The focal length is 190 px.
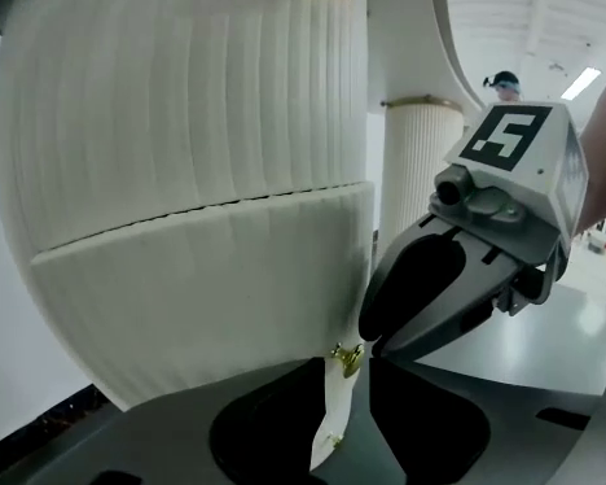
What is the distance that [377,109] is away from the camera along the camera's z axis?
2.257 feet

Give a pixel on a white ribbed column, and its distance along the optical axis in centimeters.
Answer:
(422, 167), 59.6 centimeters

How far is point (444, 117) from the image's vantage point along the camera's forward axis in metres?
0.50

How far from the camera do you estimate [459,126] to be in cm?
52.7

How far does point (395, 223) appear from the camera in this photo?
28.67 inches

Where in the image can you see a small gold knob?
(347,357)

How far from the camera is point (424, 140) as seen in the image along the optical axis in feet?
1.84

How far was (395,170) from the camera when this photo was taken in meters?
0.66
